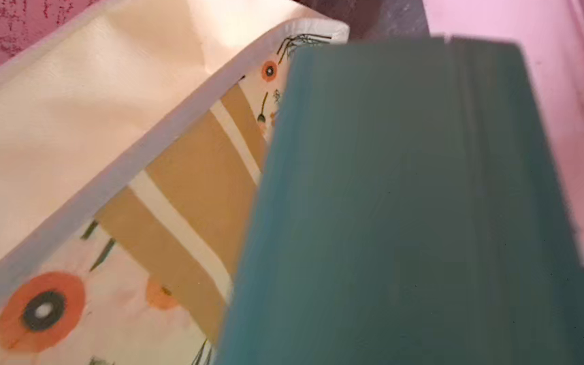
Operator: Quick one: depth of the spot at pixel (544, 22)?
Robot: 18.7 cm.
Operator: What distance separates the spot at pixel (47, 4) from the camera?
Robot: 53.3 cm.
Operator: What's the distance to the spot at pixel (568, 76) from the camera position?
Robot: 17.6 cm.
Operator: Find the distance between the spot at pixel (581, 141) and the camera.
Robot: 17.1 cm.
